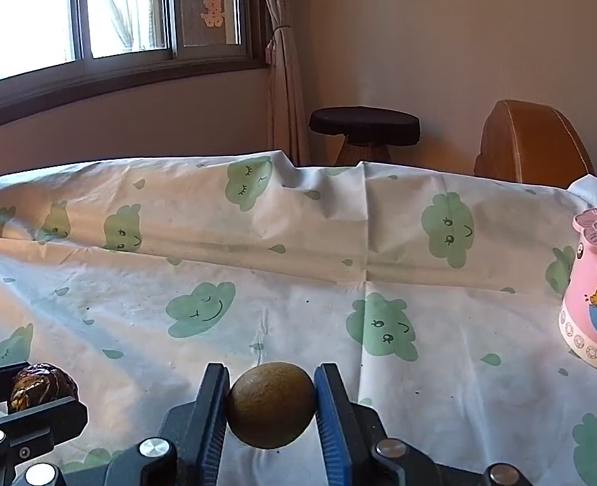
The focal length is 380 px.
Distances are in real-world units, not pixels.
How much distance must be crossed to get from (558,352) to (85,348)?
0.317 m

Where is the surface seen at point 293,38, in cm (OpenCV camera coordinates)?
(-1.1, -123.7, 208.0)

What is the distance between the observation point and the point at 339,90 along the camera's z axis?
2.361 m

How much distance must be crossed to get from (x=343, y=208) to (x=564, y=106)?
2218 millimetres

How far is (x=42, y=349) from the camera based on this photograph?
207mm

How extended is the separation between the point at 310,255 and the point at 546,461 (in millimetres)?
221

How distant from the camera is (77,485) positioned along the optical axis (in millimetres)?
59

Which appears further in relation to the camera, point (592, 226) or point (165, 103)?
point (165, 103)

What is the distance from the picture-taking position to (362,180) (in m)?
0.325

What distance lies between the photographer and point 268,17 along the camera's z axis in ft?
6.594

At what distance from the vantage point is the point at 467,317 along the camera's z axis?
245 millimetres

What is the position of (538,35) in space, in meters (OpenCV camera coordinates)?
(1.380, -1.198, 1.627)

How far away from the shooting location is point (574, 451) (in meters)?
0.143

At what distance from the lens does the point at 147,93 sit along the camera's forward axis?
4.806 feet

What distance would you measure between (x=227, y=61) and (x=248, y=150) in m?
0.548

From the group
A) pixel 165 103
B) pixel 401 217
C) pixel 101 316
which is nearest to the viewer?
pixel 101 316

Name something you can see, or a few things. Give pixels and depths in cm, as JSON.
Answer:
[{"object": "table", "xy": [326, 270], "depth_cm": 29.4}, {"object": "round brown-green kiwi", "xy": [272, 405], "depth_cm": 9.9}]

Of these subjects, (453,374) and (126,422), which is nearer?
(126,422)
